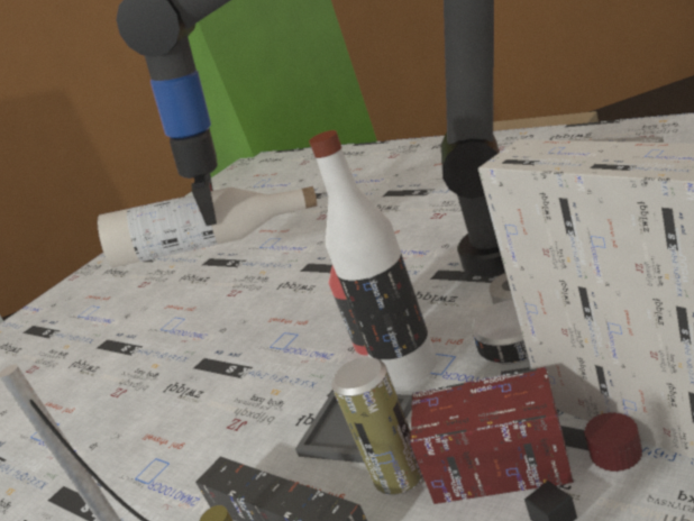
The straight-line distance between the bottle near (189, 225) and the cap near (613, 441) is 24in.
Of the bottle near (189, 225) and the can near (377, 424), the one sitting further away is the bottle.
The depth of pixel (478, 185) is 37in.
Checking pixel (419, 227) against the cap near (613, 441), the one with less depth is the cap near (613, 441).
The segment joining pixel (467, 265) and the can near (377, 424) has a length of 16in.
The estimated distance from pixel (469, 241) to pixel (508, 362) is 10in.
The distance between the lens and pixel (508, 362) is 32in.
The direct distance between pixel (641, 156) and pixel (478, 185) works out to 15in.
